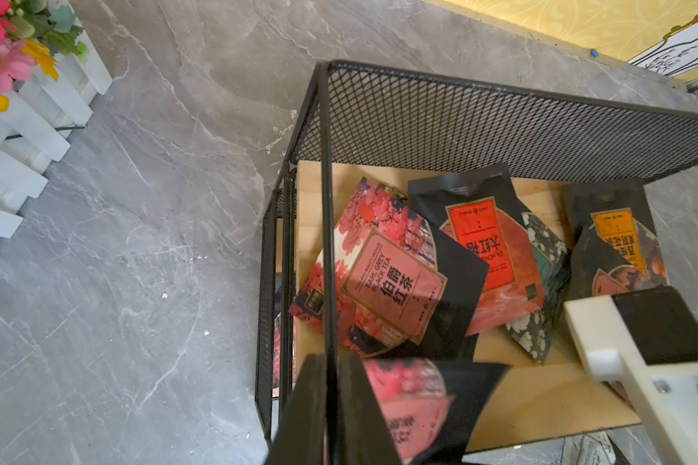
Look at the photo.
(1) Looking at the image, how far left or right of the fingertips is the red sachet at pixel (412, 400)? Answer in centimetres.
Solution: right 4.1
(2) From the fingertips, how far forward (along the gripper axis) is the red sachet at pixel (412, 400)? Answer in centimetres. Leave out the unit.
Solution: 3.9
(3) Given the wrist camera frame, should the end effector be moved up or down to point directly at the red sachet at pixel (412, 400)?
Solution: down
